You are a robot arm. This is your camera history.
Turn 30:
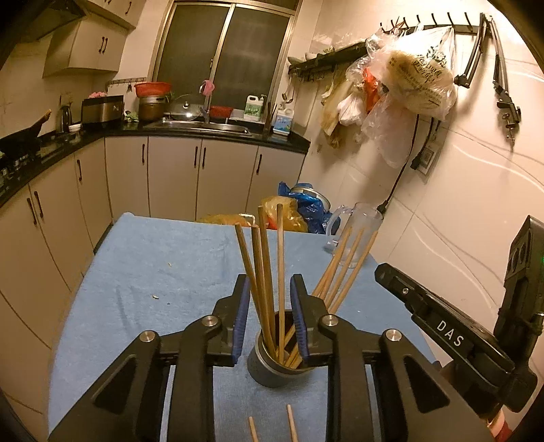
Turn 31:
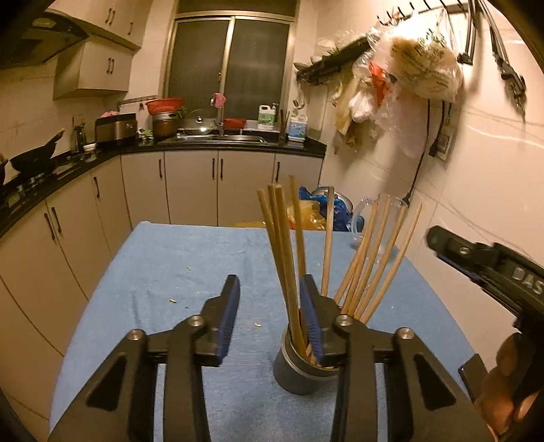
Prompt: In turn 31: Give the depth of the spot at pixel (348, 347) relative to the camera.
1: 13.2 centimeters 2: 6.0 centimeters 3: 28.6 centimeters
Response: 2

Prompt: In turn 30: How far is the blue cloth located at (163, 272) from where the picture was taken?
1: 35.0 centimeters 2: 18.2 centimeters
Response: 1

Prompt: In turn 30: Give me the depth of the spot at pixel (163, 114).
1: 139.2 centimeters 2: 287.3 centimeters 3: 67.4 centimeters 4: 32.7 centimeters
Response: 1

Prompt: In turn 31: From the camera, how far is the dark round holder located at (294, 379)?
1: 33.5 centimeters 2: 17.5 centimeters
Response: 2

